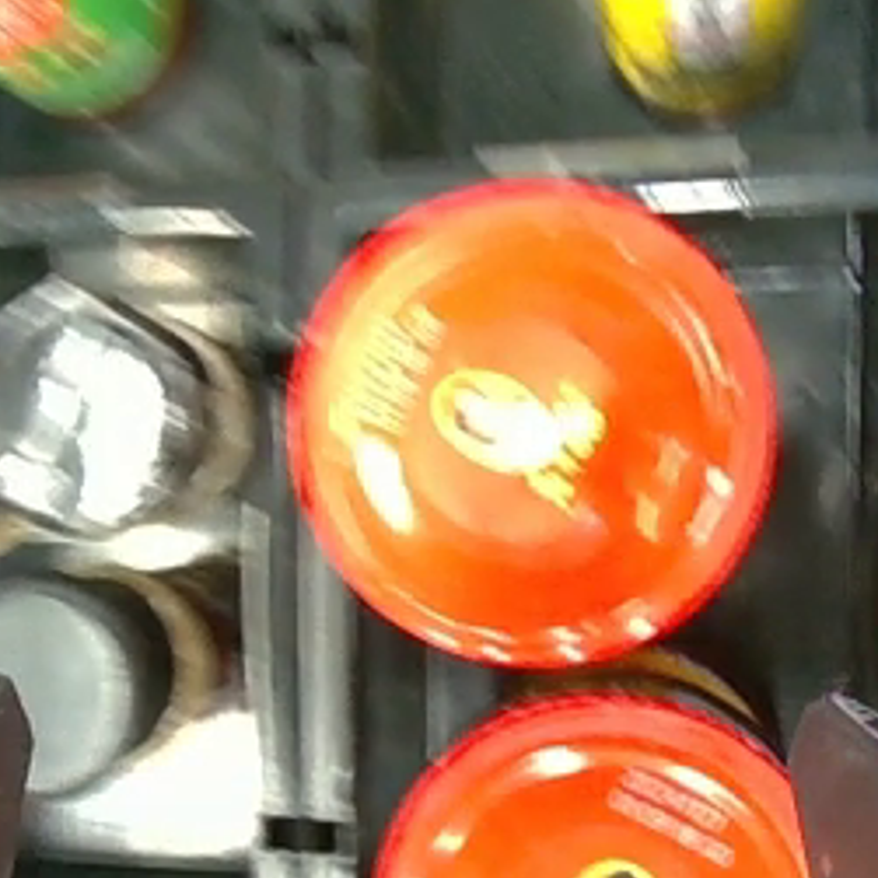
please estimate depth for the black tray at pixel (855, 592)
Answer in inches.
around 12.2 in
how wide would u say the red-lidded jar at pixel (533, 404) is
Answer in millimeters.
around 66 mm
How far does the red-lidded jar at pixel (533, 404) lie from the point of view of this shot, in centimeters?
around 18.7 cm
